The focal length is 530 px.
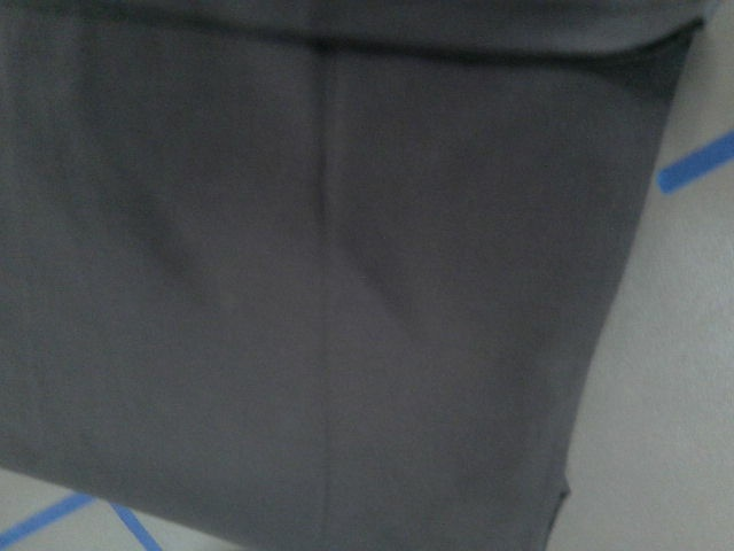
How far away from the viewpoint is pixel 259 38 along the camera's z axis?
0.735 ft

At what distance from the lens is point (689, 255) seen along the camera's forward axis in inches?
8.56

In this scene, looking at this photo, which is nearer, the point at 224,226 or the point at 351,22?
the point at 351,22

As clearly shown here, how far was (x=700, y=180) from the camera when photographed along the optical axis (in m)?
0.209

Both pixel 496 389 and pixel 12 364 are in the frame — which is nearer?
pixel 496 389

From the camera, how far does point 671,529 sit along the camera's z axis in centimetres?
25.3

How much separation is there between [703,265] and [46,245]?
30.7 centimetres

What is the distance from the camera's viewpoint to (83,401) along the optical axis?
0.295 metres

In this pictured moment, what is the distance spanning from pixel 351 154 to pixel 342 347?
0.090m

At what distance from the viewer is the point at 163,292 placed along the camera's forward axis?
26.5 cm

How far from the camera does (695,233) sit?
21.5 centimetres

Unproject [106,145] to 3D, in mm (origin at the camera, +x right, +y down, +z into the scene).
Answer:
(-124, -61, 251)

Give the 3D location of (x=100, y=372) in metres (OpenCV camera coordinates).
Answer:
(-0.145, 0.053, 0.287)

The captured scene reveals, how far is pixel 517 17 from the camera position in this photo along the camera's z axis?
0.204m

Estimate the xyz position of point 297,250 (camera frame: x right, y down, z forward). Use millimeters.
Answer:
(-33, -11, 246)

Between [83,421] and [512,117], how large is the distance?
277mm

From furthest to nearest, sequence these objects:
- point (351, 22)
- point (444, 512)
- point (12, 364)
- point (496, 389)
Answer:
point (12, 364)
point (444, 512)
point (496, 389)
point (351, 22)

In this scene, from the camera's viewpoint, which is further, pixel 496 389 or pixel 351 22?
pixel 496 389

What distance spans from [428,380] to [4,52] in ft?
0.825

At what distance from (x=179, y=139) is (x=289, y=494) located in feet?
0.612

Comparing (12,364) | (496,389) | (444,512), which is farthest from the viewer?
(12,364)

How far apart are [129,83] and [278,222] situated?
9.2 centimetres

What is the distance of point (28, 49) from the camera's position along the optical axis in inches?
9.66
